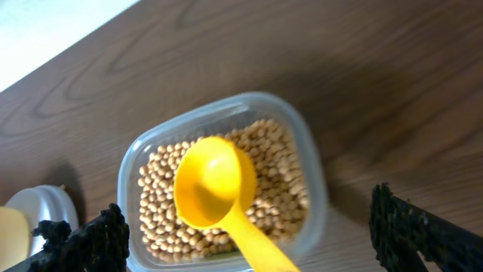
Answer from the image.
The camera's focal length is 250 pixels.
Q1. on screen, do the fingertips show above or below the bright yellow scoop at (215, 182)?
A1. below

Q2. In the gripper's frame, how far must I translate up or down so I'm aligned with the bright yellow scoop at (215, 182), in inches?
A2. down 1.8

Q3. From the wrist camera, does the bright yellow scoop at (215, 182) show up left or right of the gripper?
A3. left

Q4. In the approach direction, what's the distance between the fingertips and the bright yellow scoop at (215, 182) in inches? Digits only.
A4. 3.6

